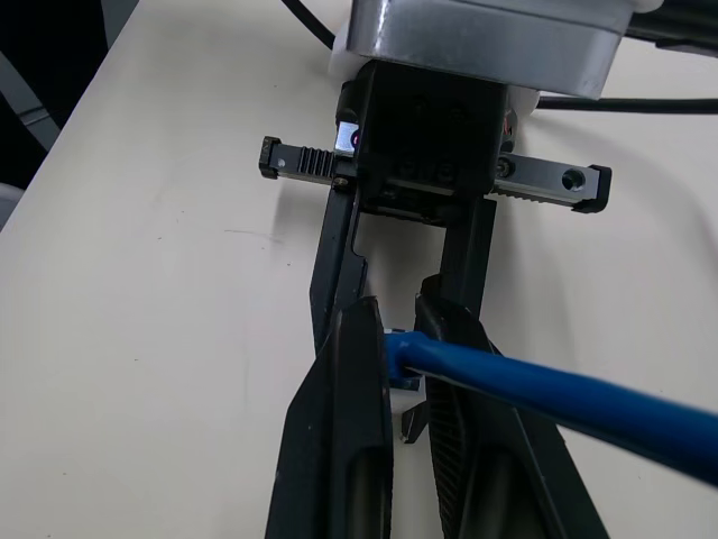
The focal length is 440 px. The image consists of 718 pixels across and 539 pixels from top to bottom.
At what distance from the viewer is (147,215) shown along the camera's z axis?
0.567ft

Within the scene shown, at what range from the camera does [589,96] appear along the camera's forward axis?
7.5cm

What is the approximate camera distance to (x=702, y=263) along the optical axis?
18.4 cm

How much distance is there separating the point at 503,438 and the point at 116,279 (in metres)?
0.147

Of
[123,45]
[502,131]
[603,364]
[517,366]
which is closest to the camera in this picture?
[517,366]

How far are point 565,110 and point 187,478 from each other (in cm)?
22.4

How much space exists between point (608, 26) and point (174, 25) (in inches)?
8.57

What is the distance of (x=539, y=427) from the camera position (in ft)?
0.208

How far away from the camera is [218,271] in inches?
6.48

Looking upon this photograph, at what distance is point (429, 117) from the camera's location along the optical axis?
0.113 metres

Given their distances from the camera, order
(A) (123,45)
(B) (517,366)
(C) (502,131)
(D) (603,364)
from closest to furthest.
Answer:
1. (B) (517,366)
2. (C) (502,131)
3. (D) (603,364)
4. (A) (123,45)

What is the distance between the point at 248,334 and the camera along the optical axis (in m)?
0.155

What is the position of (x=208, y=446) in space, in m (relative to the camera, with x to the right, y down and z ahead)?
(-0.046, 0.056, 0.139)

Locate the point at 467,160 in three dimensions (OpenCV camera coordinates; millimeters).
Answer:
(29, -28, 113)

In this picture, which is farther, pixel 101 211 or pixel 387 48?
pixel 101 211

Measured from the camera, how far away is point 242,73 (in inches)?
8.21

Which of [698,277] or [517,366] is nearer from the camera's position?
[517,366]

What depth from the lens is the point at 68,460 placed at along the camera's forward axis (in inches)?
5.32

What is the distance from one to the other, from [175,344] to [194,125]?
0.099 m

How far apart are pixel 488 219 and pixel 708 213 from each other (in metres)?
0.137

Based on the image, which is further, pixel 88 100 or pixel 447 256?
pixel 88 100

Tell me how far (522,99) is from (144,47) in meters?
0.180

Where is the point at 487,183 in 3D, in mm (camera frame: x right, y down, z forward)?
(34, -22, 113)
